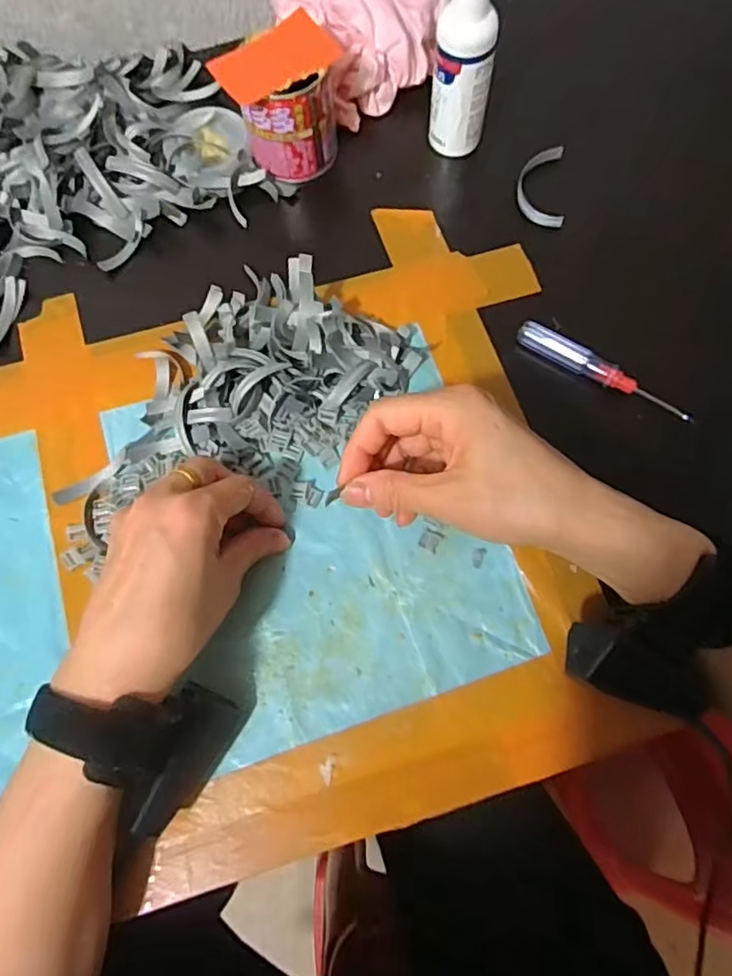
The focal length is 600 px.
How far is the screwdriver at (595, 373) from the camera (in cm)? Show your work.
Edges: (518, 330), (692, 417)
Real size parallel to the image plane ≈ 12.7 cm
Size in pixels = √((692 - 518)² + (417 - 330)²) = 195 px
Depth = focal length × real size / size in pixels = 600 × 12.7 / 195 = 39.1 cm
